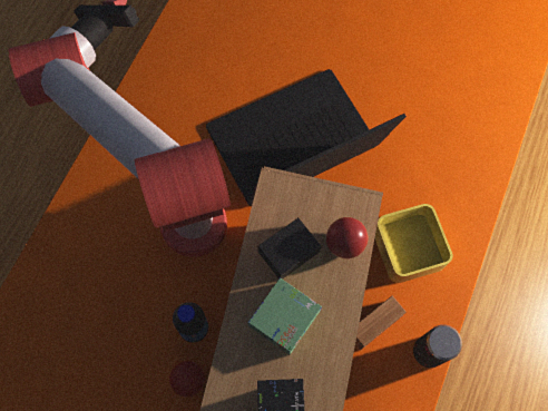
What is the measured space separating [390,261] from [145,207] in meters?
0.528

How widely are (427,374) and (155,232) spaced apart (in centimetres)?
63.0

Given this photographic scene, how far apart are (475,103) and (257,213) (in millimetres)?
696

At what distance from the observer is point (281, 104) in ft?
4.857

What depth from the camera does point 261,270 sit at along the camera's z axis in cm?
104.8

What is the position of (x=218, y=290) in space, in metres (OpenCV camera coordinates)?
(-0.113, 0.174, 1.336)

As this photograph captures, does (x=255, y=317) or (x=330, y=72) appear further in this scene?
(x=330, y=72)

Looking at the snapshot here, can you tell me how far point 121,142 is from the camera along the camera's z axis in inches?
39.19

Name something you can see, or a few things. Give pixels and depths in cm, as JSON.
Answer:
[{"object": "bin", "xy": [412, 243], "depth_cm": 137.7}, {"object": "can", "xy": [438, 346], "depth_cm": 118.1}, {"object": "ball", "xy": [346, 237], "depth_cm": 100.2}, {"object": "laptop", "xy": [295, 131], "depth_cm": 145.5}]

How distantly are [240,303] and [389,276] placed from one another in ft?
1.435

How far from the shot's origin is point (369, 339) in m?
1.256

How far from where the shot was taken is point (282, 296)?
1001 mm

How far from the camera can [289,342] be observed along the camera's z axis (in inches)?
38.43

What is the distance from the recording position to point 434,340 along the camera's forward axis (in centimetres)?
118.5

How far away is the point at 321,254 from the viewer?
1.059 meters

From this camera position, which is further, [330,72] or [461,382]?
[461,382]

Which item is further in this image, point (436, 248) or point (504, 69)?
point (504, 69)

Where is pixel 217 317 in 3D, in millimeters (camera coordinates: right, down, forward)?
(-114, 228, 1315)
